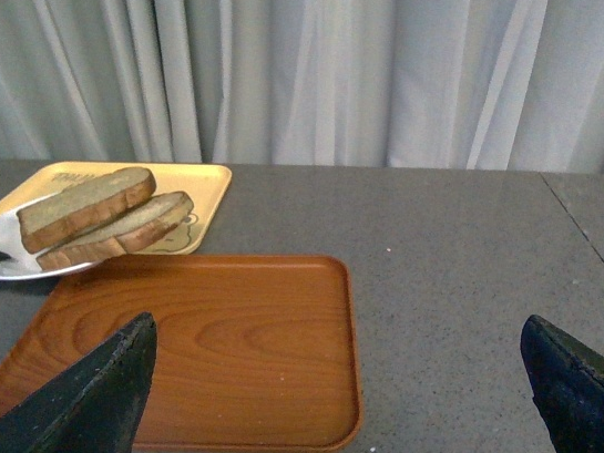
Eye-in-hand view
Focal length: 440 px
Measured from the camera, is pixel 484,216 farther than pixel 523,297? -> yes
Depth check: which is nearer the camera, pixel 52,348 or the plate located at 17,261? -> pixel 52,348
Looking at this photo, what's the depth of pixel 430,11? -> 54.5 centimetres
How far away does pixel 71,58 sit from the point where this was shot? -> 65.3 centimetres
What's the depth of pixel 286,95 in this frame? -> 63.8 centimetres
